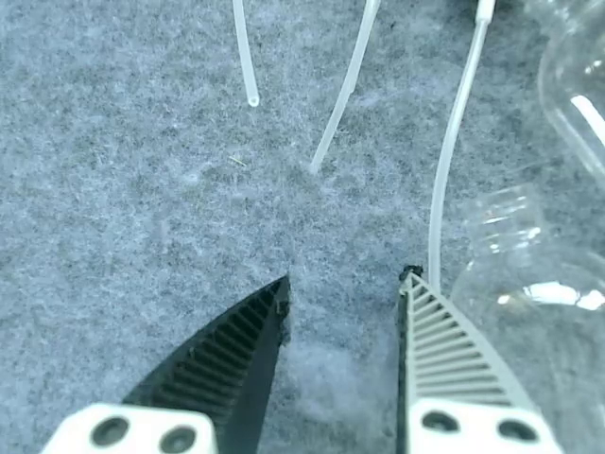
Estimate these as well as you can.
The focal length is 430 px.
Is point (44,416) in excess of 0.085 meters from the lens? (yes/no) -> yes
Is point (156,284) in excess of 0.06 meters from the lens? (yes/no) -> yes
Is point (214,360) in excess of 0.14 meters from the lens? (yes/no) -> no
Is the thin white dip tube at pixel (444,160) in excess of 0.06 meters from the lens? (yes/no) -> yes
Is point (543,51) in excess of 0.062 meters from the lens? (yes/no) -> yes
